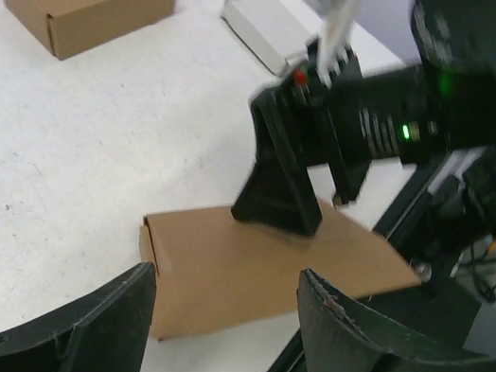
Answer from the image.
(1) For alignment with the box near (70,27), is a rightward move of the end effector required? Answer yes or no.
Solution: no
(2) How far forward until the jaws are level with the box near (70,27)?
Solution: 13 inches
